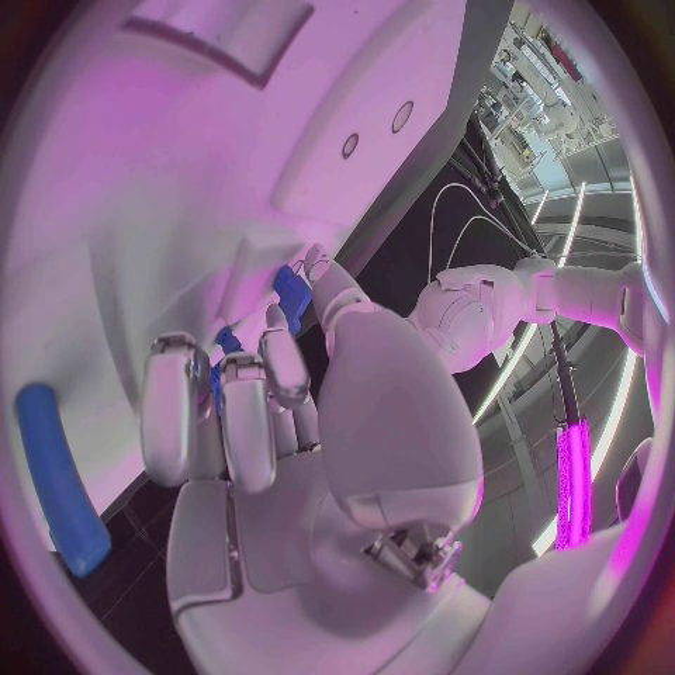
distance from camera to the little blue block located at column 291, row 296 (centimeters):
13
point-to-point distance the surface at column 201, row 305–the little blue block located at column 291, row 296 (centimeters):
6
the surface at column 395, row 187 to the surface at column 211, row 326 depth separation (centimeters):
13
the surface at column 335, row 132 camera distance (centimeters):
7
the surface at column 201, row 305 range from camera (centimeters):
9
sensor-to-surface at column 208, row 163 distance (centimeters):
4
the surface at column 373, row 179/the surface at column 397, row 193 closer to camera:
surface at column 373, row 179
